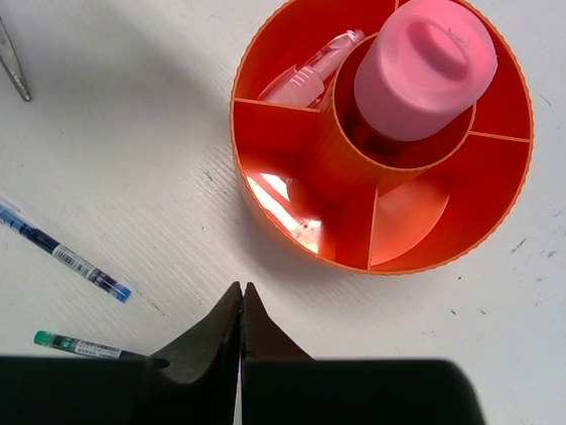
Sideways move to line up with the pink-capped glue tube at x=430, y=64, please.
0.06 meters to the right.
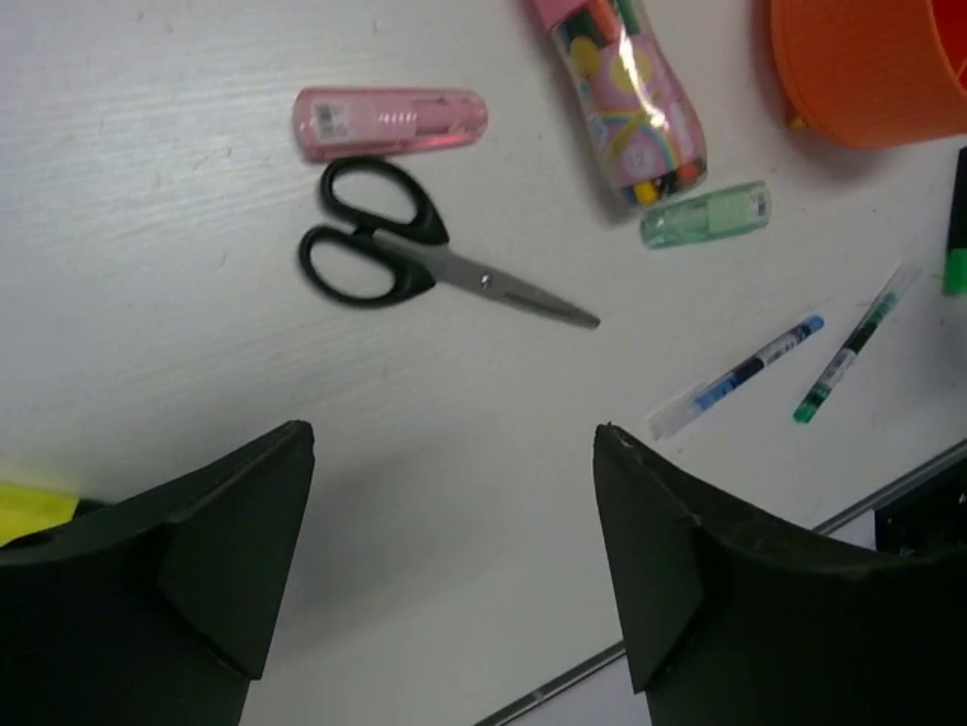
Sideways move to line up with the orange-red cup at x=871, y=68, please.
0.20 meters to the right.
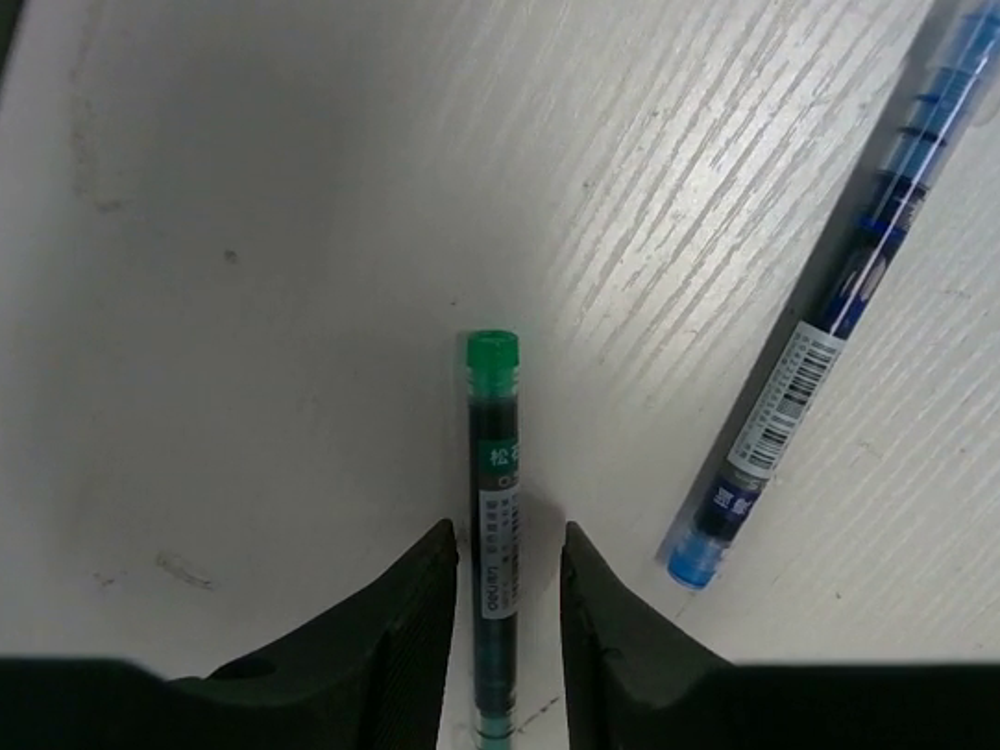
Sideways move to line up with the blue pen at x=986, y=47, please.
0.08 meters to the right.
